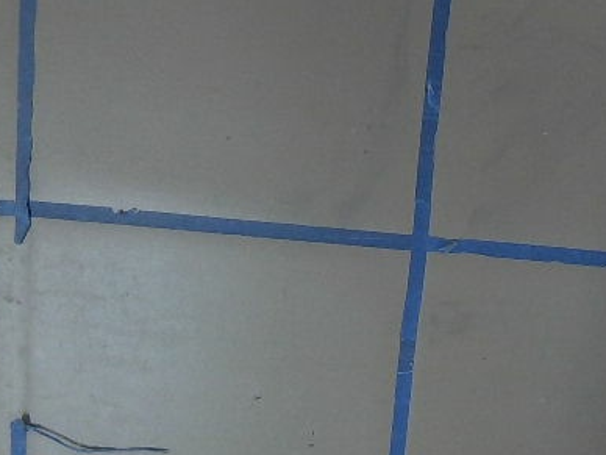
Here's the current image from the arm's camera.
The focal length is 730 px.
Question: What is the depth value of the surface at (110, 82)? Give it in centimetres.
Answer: 45.3 centimeters

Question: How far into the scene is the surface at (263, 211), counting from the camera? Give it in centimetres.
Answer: 45.4 centimeters

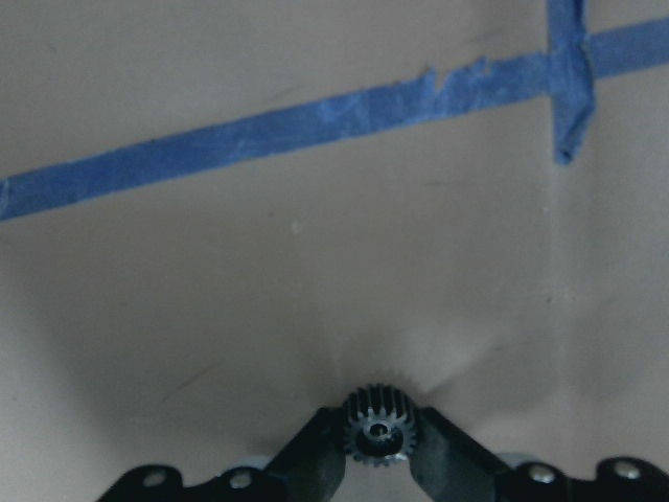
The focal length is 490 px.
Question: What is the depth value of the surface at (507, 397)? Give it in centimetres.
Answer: 15.5 centimeters

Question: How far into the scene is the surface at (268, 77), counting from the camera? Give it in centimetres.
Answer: 10.9 centimeters

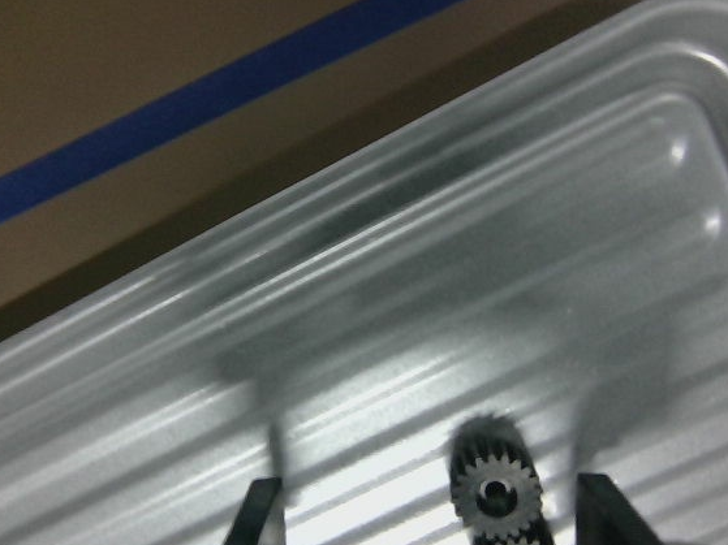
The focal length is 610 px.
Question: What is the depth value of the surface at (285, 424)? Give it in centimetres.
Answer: 15.6 centimeters

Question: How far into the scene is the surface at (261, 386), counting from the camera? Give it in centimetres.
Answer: 15.5 centimeters

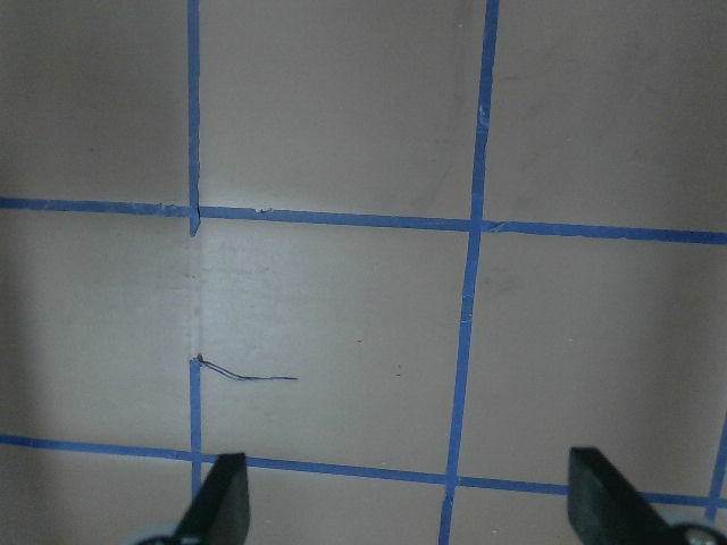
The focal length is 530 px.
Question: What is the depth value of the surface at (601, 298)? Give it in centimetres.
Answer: 45.1 centimeters

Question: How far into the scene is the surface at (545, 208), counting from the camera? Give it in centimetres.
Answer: 43.9 centimeters

